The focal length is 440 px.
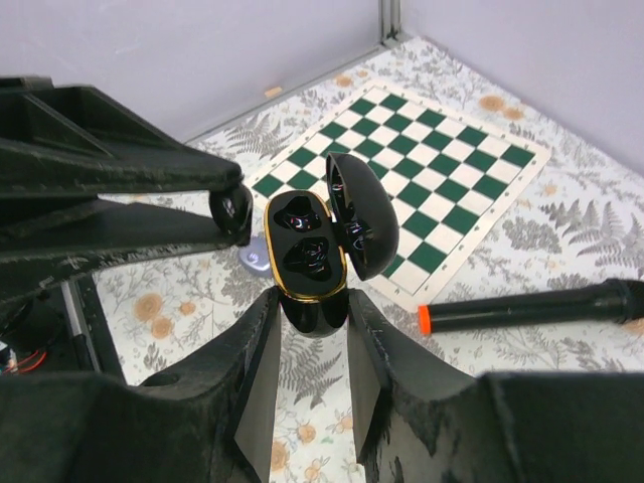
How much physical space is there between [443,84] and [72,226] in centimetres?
72.6

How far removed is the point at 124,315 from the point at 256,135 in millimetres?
358

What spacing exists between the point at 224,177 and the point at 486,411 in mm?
121

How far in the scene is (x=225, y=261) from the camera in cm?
59.4

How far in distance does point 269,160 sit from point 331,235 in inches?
22.75

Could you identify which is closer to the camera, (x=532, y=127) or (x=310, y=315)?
(x=310, y=315)

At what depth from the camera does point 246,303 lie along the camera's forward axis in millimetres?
552

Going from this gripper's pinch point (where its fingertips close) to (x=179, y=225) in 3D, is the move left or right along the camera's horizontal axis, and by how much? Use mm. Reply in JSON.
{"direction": "left", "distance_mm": 46}

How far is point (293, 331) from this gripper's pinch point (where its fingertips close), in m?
0.38

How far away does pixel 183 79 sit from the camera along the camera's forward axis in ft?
2.49

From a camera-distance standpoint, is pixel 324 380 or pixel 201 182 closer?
pixel 201 182

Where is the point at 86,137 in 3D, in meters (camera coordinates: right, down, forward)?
(-0.078, -0.034, 0.141)

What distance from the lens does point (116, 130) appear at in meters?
0.16

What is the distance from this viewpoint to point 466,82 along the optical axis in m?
0.75

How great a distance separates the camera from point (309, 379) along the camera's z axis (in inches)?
19.10

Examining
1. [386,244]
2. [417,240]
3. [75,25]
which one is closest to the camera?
[386,244]

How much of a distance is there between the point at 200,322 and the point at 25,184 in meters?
0.44

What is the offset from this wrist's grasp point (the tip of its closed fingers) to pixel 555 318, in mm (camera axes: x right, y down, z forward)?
(254, 63, 317)

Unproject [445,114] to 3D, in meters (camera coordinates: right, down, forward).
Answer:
(0.199, -0.205, 0.706)

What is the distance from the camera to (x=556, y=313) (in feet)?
1.52

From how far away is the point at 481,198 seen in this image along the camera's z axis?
1.960ft

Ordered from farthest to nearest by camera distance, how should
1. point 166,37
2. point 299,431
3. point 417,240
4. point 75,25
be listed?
point 166,37 > point 75,25 > point 417,240 > point 299,431

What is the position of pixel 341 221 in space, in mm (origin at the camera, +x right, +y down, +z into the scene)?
(6, -6, 136)

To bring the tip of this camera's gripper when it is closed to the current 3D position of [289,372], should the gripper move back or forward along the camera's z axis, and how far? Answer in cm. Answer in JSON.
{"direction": "forward", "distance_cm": 34.3}

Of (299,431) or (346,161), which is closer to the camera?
(346,161)

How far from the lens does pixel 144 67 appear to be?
709 millimetres

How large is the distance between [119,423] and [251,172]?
66.9 cm
